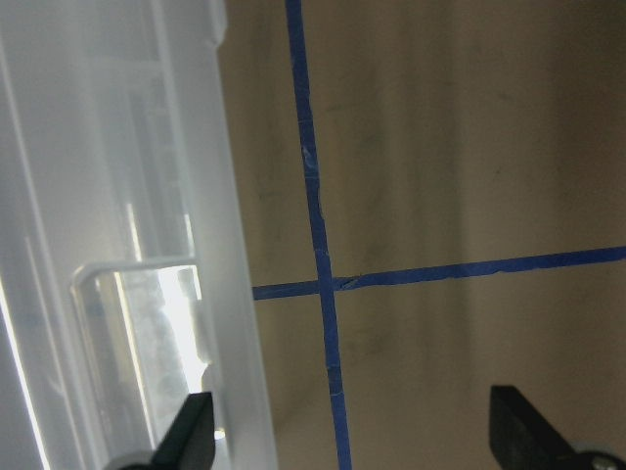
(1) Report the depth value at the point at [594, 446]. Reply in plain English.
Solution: The point at [594, 446] is at a depth of 34.3 cm.
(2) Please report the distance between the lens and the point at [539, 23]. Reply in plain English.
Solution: The point at [539, 23] sits 28.5 cm from the camera.
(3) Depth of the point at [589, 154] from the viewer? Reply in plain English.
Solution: The distance between the lens and the point at [589, 154] is 30.0 cm.
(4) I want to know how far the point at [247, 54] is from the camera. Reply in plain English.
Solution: The point at [247, 54] lies at roughly 29.0 cm from the camera.
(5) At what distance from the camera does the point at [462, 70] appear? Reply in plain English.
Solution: Relative to the camera, the point at [462, 70] sits at a depth of 29.1 cm.
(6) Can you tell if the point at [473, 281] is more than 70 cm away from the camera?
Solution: no
